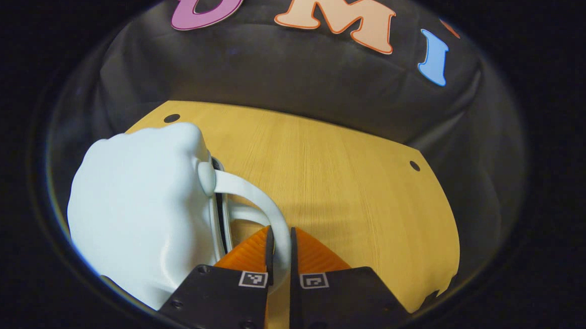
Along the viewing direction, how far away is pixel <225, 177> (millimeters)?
137 millimeters.
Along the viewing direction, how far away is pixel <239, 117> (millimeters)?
461 millimeters.
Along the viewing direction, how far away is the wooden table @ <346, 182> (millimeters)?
347 millimeters.
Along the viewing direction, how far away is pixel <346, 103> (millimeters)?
451 millimeters.
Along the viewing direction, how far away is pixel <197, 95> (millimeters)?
451 millimeters.
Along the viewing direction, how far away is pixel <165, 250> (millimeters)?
70 millimeters.
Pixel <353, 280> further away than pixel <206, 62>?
Nope.
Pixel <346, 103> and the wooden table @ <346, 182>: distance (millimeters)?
287 millimeters.
